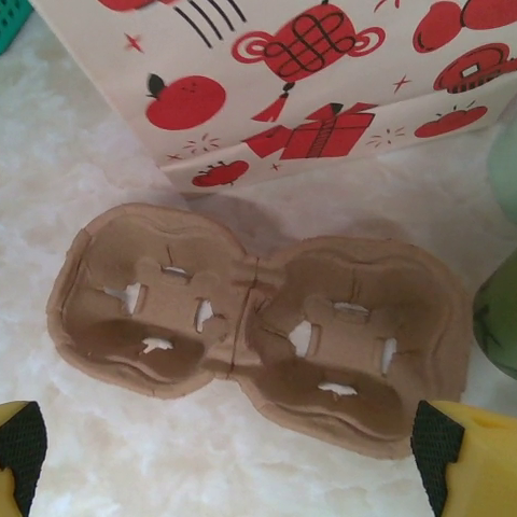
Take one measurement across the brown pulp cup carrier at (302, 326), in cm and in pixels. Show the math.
True size: about 21.1 cm
Edge pixels: (65, 262), (466, 371)
Size in pixels = sqrt((466 - 65)^2 + (371 - 262)^2) = 416 px
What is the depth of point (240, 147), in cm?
23.8
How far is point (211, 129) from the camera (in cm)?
21.6
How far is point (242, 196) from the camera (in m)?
0.29
